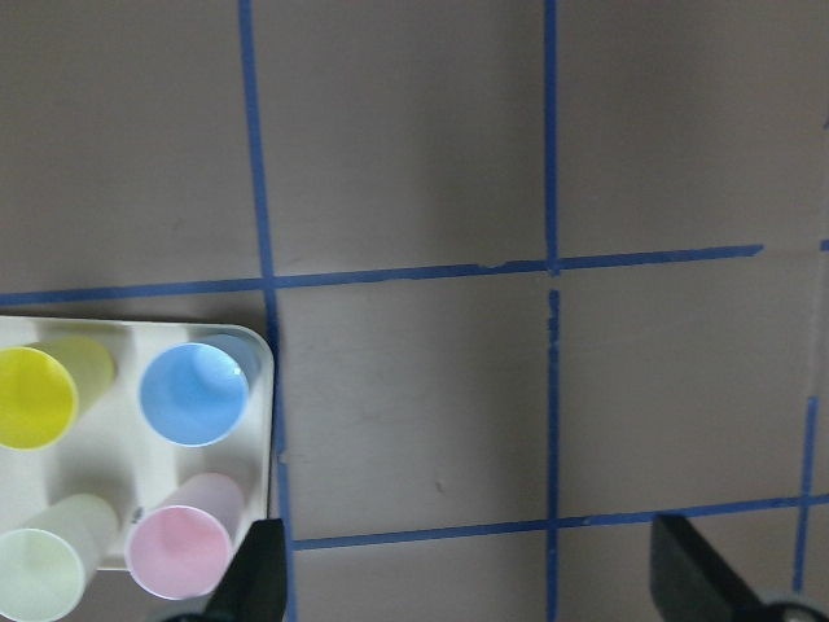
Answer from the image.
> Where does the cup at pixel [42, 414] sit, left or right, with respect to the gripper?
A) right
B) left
B) left
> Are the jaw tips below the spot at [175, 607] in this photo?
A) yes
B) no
B) no
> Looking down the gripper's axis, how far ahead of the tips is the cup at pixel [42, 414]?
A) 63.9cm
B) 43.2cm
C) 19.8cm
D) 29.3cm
D) 29.3cm
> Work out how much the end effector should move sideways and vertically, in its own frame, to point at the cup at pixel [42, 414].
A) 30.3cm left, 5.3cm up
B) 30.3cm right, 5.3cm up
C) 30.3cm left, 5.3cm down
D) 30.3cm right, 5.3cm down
C) 30.3cm left, 5.3cm down
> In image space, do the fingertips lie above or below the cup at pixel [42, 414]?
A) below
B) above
A) below
